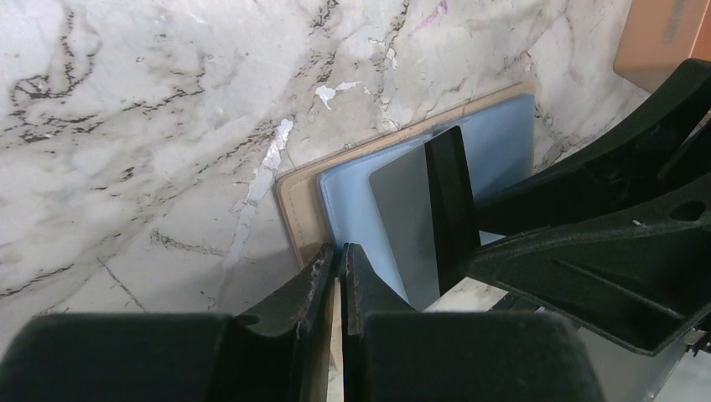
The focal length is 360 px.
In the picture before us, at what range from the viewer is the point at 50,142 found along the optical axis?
9.6 cm

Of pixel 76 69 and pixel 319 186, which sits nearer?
pixel 76 69

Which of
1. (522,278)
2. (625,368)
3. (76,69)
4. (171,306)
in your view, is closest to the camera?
(76,69)

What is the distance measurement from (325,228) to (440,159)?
64mm

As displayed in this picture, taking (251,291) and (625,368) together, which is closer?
(251,291)

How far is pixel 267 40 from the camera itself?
0.396 ft

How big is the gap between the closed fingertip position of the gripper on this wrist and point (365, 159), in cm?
3.9

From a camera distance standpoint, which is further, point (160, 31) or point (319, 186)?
point (319, 186)

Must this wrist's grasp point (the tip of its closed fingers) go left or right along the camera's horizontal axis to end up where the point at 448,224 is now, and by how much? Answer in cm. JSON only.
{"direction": "right", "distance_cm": 5.2}

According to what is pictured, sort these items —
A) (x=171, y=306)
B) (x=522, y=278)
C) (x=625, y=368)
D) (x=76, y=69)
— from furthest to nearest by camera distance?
(x=625, y=368)
(x=522, y=278)
(x=171, y=306)
(x=76, y=69)

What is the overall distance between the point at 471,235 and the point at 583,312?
0.197 ft

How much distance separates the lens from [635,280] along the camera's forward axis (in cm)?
14.2

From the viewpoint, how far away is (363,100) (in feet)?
0.487

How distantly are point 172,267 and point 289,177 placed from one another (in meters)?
0.051

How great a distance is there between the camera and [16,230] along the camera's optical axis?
0.097 m

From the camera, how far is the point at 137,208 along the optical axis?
0.366 feet

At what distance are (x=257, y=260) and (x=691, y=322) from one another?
0.535ft

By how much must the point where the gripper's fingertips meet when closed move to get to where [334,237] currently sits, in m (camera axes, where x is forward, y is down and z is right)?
(0.000, -0.006, -0.003)

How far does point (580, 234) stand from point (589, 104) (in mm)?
165

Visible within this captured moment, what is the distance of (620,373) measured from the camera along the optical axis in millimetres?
499

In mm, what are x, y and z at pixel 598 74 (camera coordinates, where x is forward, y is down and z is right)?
(253, -93, 168)

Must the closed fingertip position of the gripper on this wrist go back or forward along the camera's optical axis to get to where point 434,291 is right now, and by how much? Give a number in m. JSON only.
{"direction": "forward", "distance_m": 0.043}

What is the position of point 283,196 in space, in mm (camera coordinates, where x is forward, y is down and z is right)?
(137, -3, -28)

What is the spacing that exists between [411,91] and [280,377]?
5.37 inches

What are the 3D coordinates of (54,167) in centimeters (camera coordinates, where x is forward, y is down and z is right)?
(9.8, -1.0, -8.3)

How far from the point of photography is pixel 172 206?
11.7cm

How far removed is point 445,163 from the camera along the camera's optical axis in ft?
0.567
